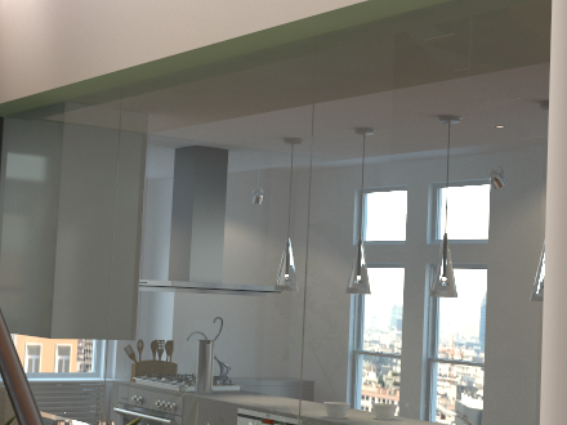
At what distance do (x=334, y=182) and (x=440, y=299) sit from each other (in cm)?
54

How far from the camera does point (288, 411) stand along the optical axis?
331 cm

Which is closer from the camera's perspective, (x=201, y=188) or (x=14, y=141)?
(x=201, y=188)

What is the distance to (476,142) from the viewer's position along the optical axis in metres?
2.78

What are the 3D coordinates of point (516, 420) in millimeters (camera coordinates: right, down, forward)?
(530, 474, 2606)

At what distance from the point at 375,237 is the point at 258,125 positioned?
68 centimetres

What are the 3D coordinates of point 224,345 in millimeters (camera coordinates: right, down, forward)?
(-185, 420, 3600)

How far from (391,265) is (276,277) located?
1.68 ft

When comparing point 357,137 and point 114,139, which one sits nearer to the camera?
point 357,137

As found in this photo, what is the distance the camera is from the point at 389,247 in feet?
9.85

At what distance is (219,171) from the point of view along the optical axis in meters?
3.71

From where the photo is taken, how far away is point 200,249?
3.77 m

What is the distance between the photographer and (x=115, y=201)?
4.28 meters

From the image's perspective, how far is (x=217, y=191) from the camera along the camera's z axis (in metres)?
3.71

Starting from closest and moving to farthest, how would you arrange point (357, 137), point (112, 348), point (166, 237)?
point (357, 137) → point (166, 237) → point (112, 348)

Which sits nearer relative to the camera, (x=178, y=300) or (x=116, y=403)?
(x=178, y=300)

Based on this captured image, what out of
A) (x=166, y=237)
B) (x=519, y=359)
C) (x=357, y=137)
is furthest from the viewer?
(x=166, y=237)

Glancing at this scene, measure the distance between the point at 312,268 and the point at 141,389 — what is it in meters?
1.05

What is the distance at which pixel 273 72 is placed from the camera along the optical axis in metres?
3.50

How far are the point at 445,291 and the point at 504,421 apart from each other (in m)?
0.36

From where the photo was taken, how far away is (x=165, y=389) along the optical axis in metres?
3.87

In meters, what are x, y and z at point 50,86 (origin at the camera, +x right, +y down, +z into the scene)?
(-0.91, -0.49, 4.48)

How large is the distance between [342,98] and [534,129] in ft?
2.39
